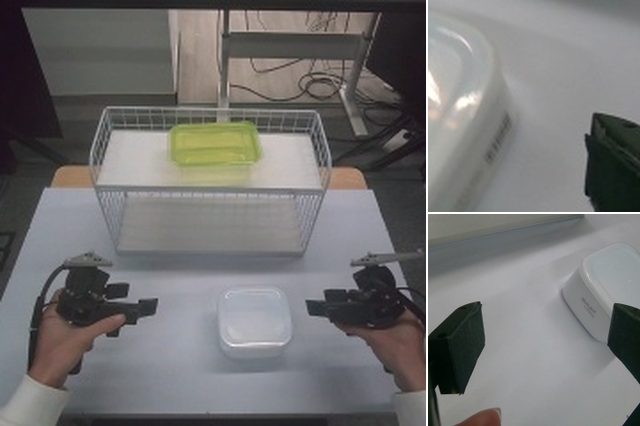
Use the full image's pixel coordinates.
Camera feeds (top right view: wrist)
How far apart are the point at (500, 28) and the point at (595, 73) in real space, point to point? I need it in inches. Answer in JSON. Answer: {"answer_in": 2.7}
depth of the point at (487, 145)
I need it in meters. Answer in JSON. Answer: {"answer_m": 0.187}
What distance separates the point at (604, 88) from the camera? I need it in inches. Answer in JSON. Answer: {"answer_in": 9.0}
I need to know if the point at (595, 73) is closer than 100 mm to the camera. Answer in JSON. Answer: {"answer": false}
